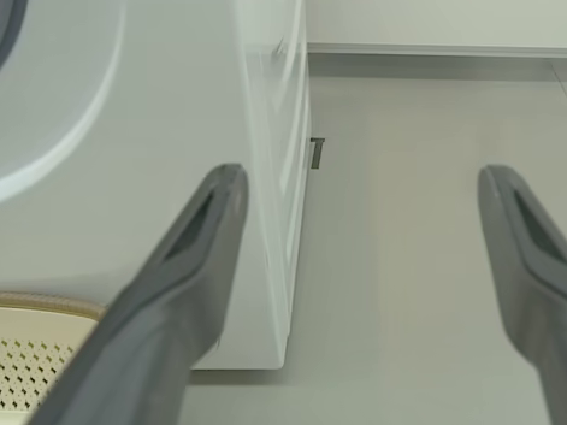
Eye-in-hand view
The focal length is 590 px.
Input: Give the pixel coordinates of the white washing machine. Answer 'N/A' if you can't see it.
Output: (195, 57)
